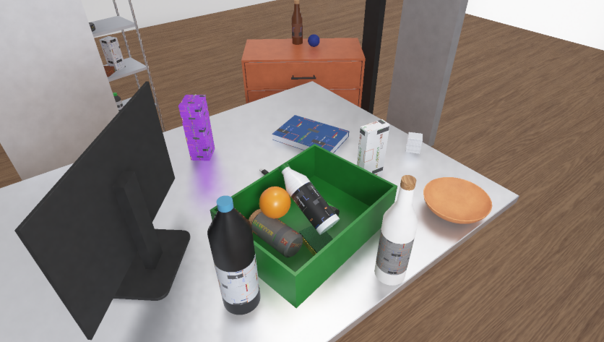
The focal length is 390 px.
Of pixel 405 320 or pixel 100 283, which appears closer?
pixel 100 283

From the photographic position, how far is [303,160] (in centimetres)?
119.3

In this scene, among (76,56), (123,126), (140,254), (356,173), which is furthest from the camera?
(76,56)

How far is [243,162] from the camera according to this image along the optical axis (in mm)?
1342

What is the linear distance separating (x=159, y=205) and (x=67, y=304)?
1.285ft

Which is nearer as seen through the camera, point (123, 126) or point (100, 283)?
point (100, 283)

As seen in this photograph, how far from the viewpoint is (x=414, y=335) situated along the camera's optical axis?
168.5cm

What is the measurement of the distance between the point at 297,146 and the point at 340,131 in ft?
0.57

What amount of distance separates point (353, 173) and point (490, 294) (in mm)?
1167

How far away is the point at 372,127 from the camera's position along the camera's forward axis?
114.5 centimetres

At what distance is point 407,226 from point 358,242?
214 millimetres

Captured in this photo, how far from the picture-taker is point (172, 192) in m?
1.22

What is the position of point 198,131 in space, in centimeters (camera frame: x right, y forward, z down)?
(-34.0, 127.8, -12.8)

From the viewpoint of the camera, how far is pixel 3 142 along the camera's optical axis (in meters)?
1.70

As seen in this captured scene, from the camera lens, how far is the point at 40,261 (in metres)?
0.61

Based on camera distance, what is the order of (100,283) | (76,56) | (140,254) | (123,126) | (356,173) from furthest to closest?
1. (76,56)
2. (356,173)
3. (140,254)
4. (123,126)
5. (100,283)

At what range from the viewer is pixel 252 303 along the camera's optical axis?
87.9 cm

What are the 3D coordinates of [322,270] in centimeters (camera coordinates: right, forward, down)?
(4.9, 91.6, 23.3)

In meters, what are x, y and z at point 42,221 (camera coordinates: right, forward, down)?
(-0.411, 0.616, 0.080)

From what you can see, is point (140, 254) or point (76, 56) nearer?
point (140, 254)

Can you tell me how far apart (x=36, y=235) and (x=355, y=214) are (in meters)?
0.78

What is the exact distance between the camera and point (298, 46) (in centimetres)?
217.1

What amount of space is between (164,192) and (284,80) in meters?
1.18
